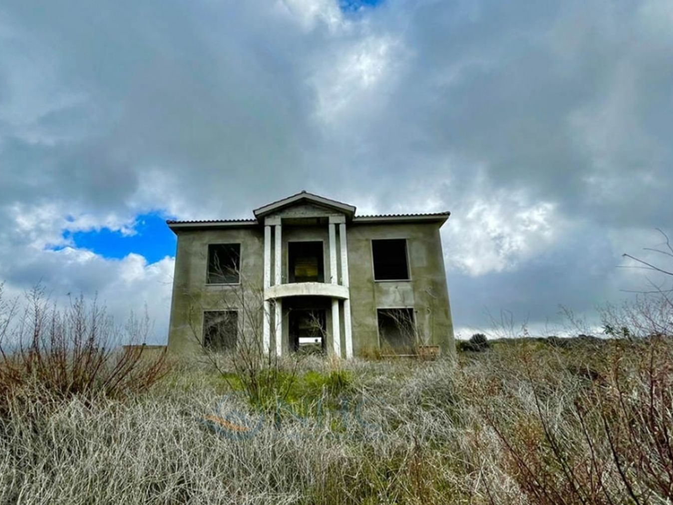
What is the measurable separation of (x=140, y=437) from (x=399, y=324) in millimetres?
11098

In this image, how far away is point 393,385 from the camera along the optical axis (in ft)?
24.1

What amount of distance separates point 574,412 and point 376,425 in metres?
2.14

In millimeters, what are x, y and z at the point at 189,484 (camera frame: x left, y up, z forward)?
(1360, -2139, 3610)

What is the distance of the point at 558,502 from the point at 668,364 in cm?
146

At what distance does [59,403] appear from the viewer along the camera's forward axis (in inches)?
173

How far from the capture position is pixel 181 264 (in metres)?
15.6

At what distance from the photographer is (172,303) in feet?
49.6

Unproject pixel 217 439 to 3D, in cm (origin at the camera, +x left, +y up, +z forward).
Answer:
(129, -201, 424)

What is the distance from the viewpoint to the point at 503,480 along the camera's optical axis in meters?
3.31

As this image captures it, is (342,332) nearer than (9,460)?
No

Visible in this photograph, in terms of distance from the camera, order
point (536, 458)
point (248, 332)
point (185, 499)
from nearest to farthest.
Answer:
point (536, 458) < point (185, 499) < point (248, 332)

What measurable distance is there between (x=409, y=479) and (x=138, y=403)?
3409mm

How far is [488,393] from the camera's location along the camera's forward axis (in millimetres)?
5118

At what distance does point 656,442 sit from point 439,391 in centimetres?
438

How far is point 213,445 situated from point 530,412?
11.5ft

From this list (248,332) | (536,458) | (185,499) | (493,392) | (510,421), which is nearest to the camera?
(536,458)

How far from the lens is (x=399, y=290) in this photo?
15.8m

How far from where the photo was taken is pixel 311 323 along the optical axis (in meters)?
16.1

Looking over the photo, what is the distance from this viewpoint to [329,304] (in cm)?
1585

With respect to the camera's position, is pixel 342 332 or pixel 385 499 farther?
pixel 342 332

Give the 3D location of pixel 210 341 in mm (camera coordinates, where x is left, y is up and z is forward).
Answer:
(3886, -2757, 12133)

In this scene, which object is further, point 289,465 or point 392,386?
point 392,386
